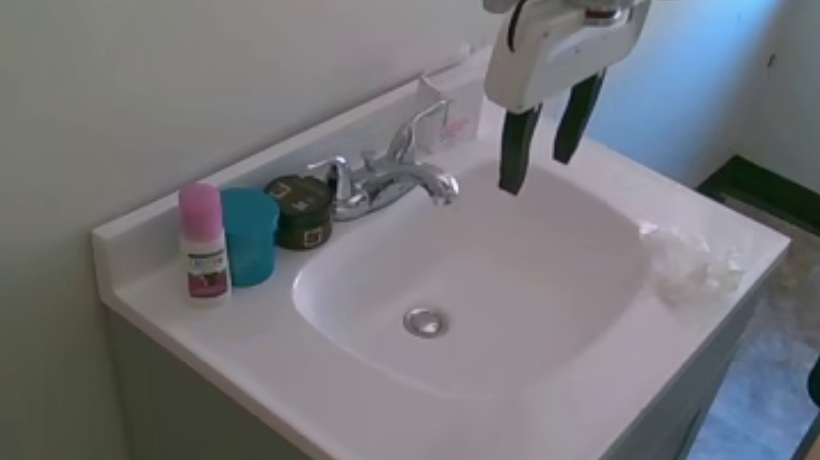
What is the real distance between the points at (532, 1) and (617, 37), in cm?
14.7
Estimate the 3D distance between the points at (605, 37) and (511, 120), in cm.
10.7
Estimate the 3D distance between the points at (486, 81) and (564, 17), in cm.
7.4
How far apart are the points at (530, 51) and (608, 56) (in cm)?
14.0
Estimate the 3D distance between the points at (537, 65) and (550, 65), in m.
0.023
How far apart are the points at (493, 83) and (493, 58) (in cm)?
1.9
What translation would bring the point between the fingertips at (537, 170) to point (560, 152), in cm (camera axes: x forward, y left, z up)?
2.4, -2.4, 2.1
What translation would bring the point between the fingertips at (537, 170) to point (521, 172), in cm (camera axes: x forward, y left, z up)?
-5.3, 1.8, -1.1
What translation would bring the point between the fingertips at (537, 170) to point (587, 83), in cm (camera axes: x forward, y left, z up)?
-2.6, -4.3, 7.3
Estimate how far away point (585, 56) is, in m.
0.738
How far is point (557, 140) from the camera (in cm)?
84.5
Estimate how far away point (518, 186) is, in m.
0.783
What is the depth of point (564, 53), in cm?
70.5
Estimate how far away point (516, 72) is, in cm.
67.3
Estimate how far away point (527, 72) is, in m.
0.671
